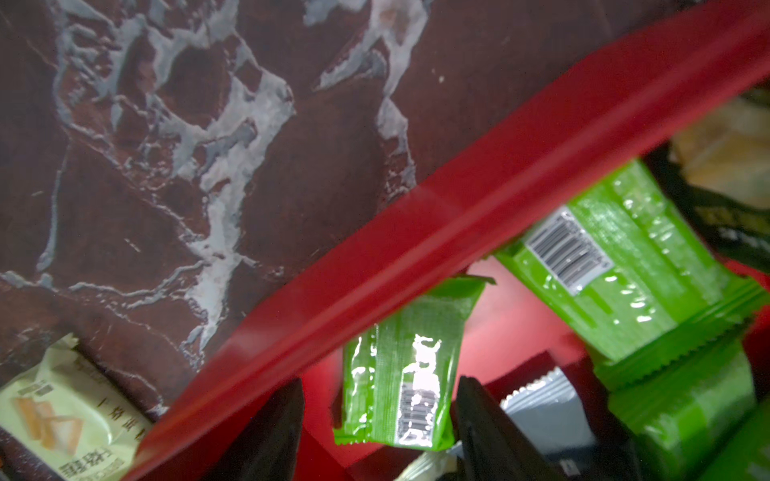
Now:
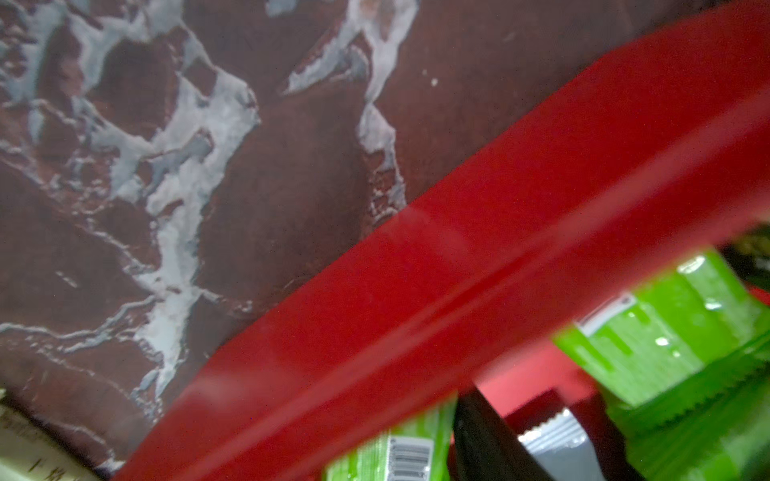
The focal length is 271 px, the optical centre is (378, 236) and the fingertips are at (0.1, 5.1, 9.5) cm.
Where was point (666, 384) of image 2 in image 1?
[642, 340]
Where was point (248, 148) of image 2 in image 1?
[284, 135]
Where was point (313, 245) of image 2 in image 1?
[336, 218]
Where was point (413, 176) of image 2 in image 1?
[422, 159]
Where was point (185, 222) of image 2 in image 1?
[231, 198]
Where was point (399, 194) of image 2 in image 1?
[410, 174]
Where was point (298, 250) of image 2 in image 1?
[324, 223]
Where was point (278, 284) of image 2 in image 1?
[306, 252]
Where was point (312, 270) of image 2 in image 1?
[335, 240]
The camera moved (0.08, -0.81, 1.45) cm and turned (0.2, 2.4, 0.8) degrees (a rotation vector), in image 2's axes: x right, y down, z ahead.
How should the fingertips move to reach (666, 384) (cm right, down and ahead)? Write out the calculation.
Same point in image 1: (642, 340)
Lens distortion: small
With the camera's turn undone = (642, 340) rotated by (-0.2, -2.4, -0.8) degrees = (622, 334)
Disparity in y = 334 - 384 = -50 px
Pixels from centre = 334 - 236 = 98 px
Depth = (focal length * move down - pixels from centre * move ahead) / disparity = (271 * (-0.81) - 98 * 1.45) / (-50) = (-219.51 - 142.1) / (-50) = -361.61 / (-50) = 7.2 cm
Right of the camera ~ 7.7 cm
Down from the camera ~ 3.7 cm
Offset = (right, down, depth) - fingertips = (7.7, 3.7, 7.2) - (0.1, 5.1, 9.5) = (7.6, -1.4, -2.3) cm
Between the fingers? no
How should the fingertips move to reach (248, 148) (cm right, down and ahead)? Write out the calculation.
Same point in image 1: (284, 135)
Lens distortion: small
With the camera's turn undone = (284, 135) rotated by (-0.2, -2.4, -0.8) degrees = (270, 136)
Disparity in x = 270 - 248 = 22 px
Pixels from centre = 270 - 378 = -108 px
Depth = (focal length * move right - pixels from centre * move ahead) / disparity = (271 * 0.08 - (-108) * 1.45) / 22 = (21.68 - (-156.6)) / 22 = 178.28 / 22 = 8.1 cm
Right of the camera = (x - centre x) * depth / focal length = (248 - 378) * 8.1 / 271 = -3.9 cm
Down from the camera = (y - centre y) * depth / focal length = (148 - 236) * 8.1 / 271 = -2.6 cm
Offset = (right, down, depth) - fingertips = (-3.9, -2.6, 8.1) - (0.1, 5.1, 9.5) = (-4.0, -7.7, -1.4) cm
Between the fingers? no
